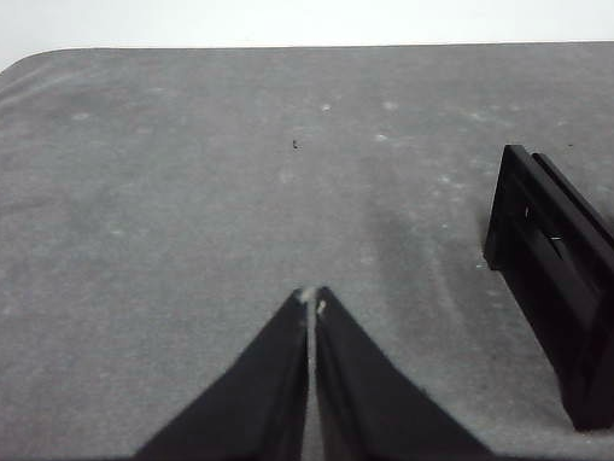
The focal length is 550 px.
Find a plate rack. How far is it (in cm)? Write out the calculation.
Pixel: (576, 293)
Edges: (586, 199), (586, 431)
Size in pixels = 431 − 199 = 232 px
Physical size ≈ 10.0 cm
Distance from the camera = focal length × physical size ÷ size in pixels = 550 × 10.0 ÷ 232 = 23.7 cm
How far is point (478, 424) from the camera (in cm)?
24.0
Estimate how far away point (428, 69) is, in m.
0.639
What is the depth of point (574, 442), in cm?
23.2
